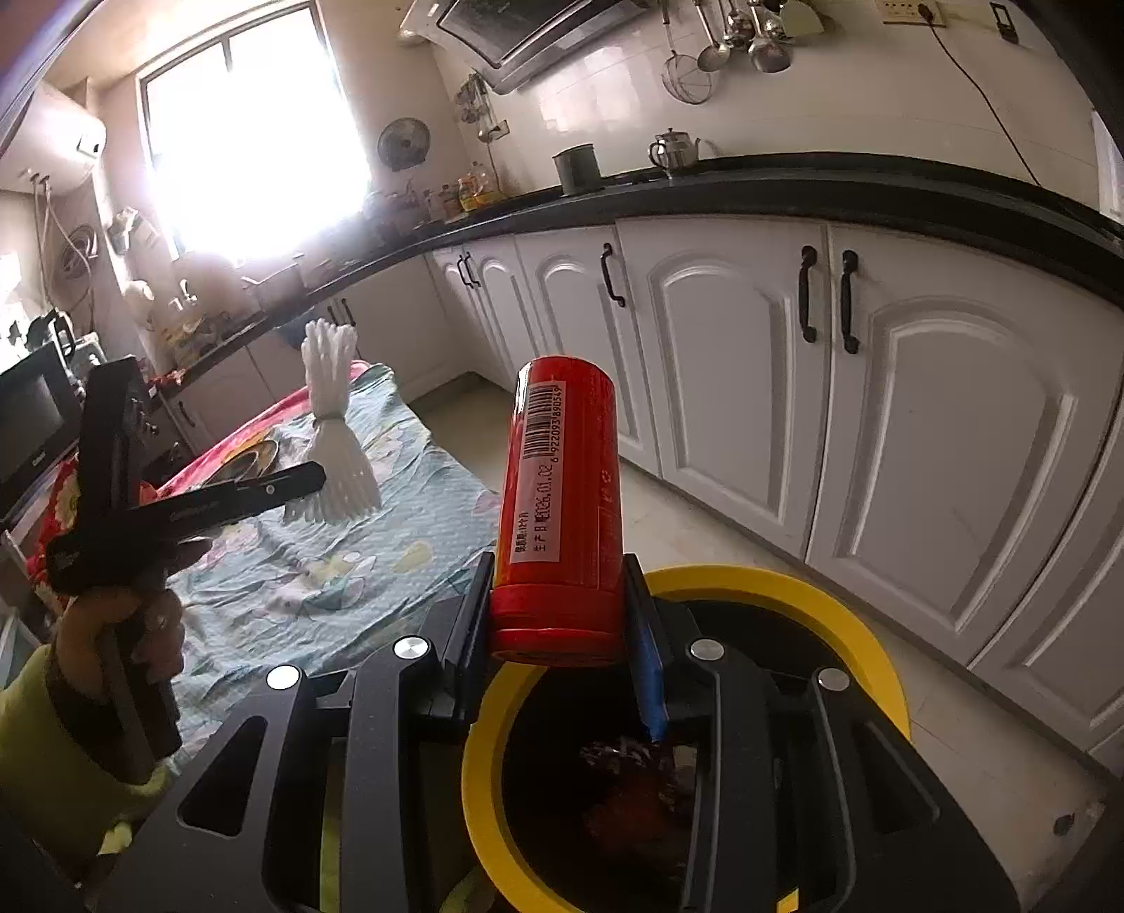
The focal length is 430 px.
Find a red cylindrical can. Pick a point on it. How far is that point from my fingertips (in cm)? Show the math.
Where the fingertips would meet: pixel (562, 579), depth ≈ 12.9 cm
Red cylindrical can: pixel (559, 506), depth ≈ 10.9 cm
Ahead = object depth − fingertip depth = 10.9 − 12.9 = -2.0 cm
Right of the fingertips ≈ -0.1 cm
Down from the fingertips ≈ -2.5 cm
Total distance = √(ahead² + right² + down²) = √((-2.0)² + (-0.1)² + (-2.5)²) = 3.2 cm
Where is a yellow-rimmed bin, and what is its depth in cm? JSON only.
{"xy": [825, 603], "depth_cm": 23.6}
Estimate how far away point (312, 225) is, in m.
1.699
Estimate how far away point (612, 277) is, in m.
0.760
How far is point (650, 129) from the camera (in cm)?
102.2
